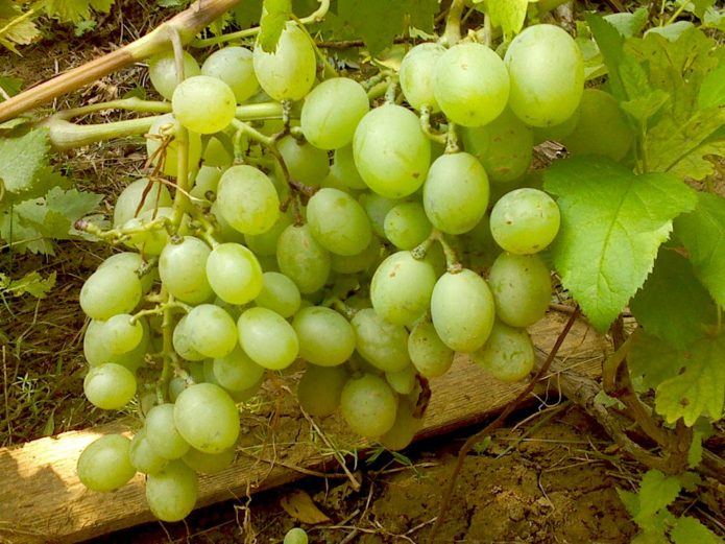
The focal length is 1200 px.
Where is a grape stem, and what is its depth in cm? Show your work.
Pixel: (446, 251)
Edge pixels: (423, 241), (462, 266)
Size in the image = √((462 - 423)² + (266 - 241)²) = 46 px
True size ≈ 1.3 cm
Depth = focal length × true size / size in the image = 1200 × 1.3 / 46 = 33.9 cm
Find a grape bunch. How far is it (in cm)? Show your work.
Pixel: (324, 243)
Edge pixels: (91, 398), (583, 76)
Size in the image = √((583 - 91)² + (398 - 76)²) = 588 px
True size ≈ 17.0 cm
Depth = focal length × true size / size in the image = 1200 × 17.0 / 588 = 34.7 cm
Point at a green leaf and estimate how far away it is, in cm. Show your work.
Pixel: (610, 230)
Edge pixels: (594, 326), (623, 167)
Size in the image = √((623 - 594)² + (326 - 167)²) = 162 px
True size ≈ 4.3 cm
Depth = focal length × true size / size in the image = 1200 × 4.3 / 162 = 31.9 cm
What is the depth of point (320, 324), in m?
0.36
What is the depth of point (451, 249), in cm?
32.8
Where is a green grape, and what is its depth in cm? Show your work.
Pixel: (545, 75)
Edge pixels: (542, 24), (546, 125)
Size in the image = √((546 - 542)² + (125 - 24)²) = 101 px
True size ≈ 2.6 cm
Depth = focal length × true size / size in the image = 1200 × 2.6 / 101 = 30.9 cm
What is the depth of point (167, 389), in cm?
37.4
